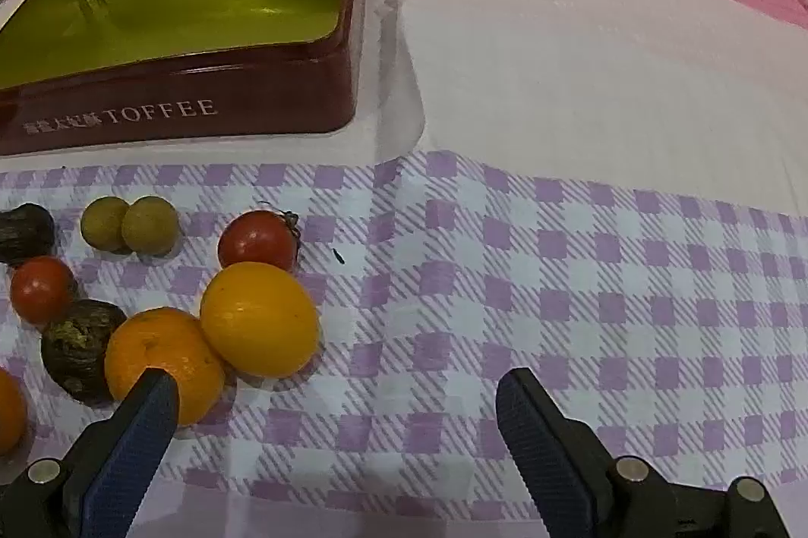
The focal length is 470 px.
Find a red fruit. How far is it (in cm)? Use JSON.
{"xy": [257, 237], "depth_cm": 16.4}
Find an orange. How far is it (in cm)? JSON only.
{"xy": [165, 340], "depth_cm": 14.2}
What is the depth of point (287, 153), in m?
0.207
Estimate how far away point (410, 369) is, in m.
0.149
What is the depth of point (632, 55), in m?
0.224
